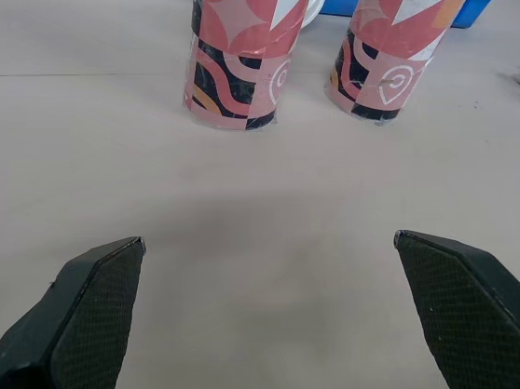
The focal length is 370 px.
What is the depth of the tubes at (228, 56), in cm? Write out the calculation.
Real span ≈ 6.0 cm
Edge pixels: (190, 53), (289, 62)
Span in the image = sqrt((289 - 190)^2 + (62 - 53)^2) = 99 px
Distance = focal length * real span / span in the image = 370 * 6.0 / 99 = 22.4 cm
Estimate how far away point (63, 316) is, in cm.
6.2
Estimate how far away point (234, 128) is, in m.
0.243
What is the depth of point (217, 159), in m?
0.220
